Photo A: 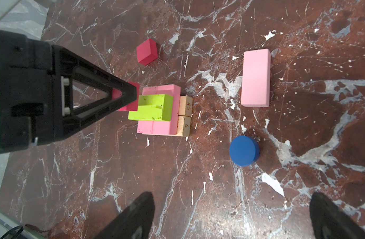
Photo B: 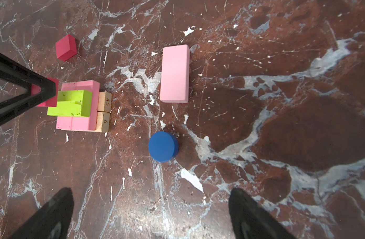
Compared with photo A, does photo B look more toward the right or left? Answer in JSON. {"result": "right"}
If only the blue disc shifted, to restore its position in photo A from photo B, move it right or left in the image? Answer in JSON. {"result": "right"}
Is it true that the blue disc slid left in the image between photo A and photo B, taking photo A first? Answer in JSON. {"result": "yes"}
